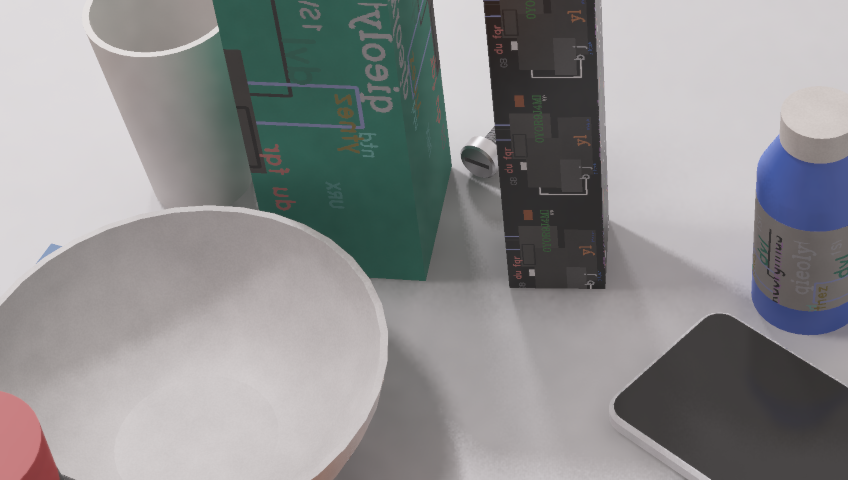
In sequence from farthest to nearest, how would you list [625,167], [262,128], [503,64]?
[625,167]
[262,128]
[503,64]

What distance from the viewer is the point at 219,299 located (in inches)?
31.30

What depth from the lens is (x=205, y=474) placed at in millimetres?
750

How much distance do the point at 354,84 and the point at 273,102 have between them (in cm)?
3.7

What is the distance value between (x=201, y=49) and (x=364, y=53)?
0.09 m

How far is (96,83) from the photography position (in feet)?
3.06

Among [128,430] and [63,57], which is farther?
[63,57]

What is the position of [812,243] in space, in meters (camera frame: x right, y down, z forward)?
(0.153, 0.001, 0.737)

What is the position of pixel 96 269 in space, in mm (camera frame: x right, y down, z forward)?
(-137, 12, 785)

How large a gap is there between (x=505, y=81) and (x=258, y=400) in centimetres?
17.0

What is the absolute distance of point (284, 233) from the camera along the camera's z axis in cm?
77.6

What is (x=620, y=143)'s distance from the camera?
86.7 centimetres

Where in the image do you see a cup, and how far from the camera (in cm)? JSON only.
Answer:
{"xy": [173, 96], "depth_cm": 79.9}

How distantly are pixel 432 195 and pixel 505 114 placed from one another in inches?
3.71

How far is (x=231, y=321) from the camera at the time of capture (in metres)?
0.79

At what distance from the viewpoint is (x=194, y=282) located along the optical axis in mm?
795

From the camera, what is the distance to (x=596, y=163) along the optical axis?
0.75 m

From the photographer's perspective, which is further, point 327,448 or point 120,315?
point 120,315
